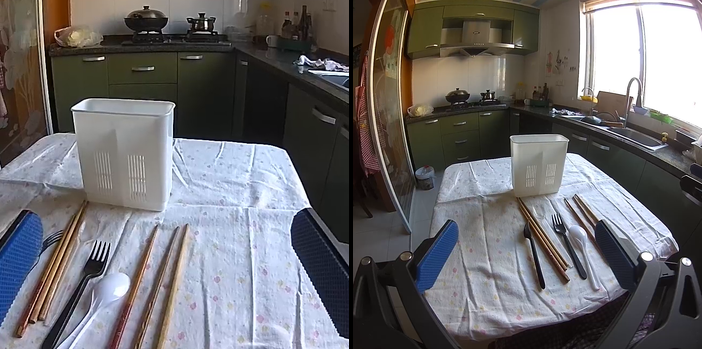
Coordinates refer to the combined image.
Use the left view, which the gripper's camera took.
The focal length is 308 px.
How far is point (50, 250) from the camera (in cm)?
37.0
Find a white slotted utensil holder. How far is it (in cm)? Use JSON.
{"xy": [125, 150], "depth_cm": 42.9}
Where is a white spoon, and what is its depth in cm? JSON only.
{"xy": [88, 319], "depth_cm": 27.1}
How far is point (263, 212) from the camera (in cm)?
44.1
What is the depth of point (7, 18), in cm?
138.2
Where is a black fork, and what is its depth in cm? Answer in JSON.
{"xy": [79, 291], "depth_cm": 30.6}
